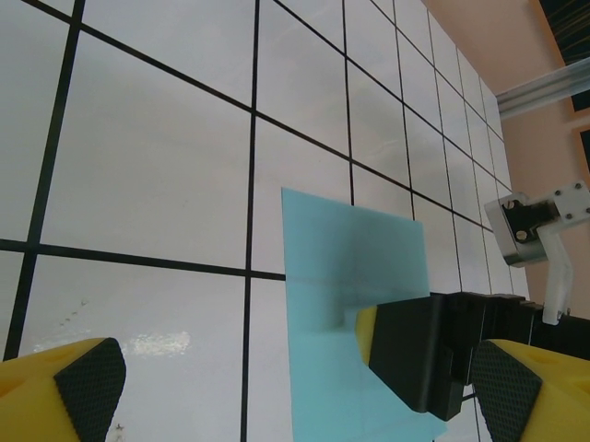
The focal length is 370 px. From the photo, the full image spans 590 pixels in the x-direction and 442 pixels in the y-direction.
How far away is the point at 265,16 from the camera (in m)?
0.251

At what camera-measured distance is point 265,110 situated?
233 mm

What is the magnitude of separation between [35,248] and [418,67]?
44.1cm

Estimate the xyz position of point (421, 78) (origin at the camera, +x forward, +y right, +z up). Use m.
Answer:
(0.438, 0.155, 0.175)

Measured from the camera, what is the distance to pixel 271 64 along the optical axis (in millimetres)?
245

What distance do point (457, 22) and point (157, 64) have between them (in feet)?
1.777

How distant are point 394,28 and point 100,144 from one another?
1.208 feet

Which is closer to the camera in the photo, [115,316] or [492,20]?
[115,316]

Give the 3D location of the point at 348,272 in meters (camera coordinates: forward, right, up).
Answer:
(0.263, 0.040, -0.035)

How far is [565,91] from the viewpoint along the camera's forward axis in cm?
68.0

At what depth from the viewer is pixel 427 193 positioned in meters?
0.387

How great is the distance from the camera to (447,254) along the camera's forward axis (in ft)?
1.296

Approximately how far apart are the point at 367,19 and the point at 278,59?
16.5cm

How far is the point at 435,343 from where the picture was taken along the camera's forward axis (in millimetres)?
181

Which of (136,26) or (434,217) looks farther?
(434,217)

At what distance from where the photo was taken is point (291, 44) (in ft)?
0.871

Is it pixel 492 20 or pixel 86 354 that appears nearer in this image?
pixel 86 354

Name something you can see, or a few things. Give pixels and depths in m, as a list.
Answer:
- sheet (350,267): 0.266 m
